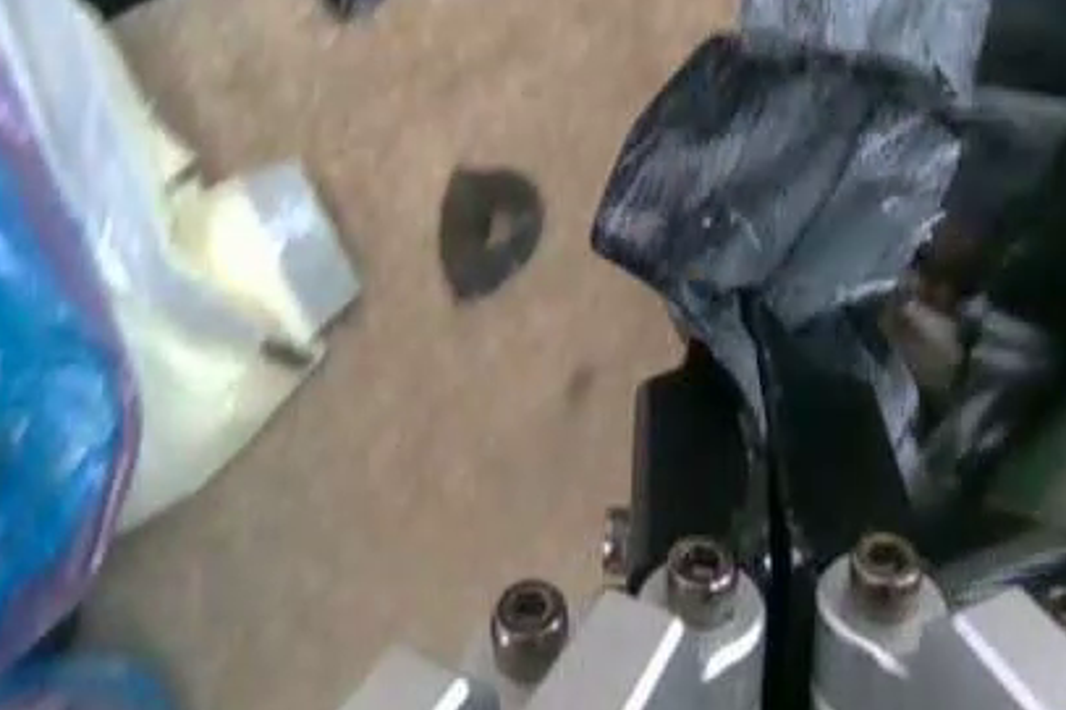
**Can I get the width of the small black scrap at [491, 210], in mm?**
58 millimetres

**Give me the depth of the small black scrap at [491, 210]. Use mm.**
493 millimetres

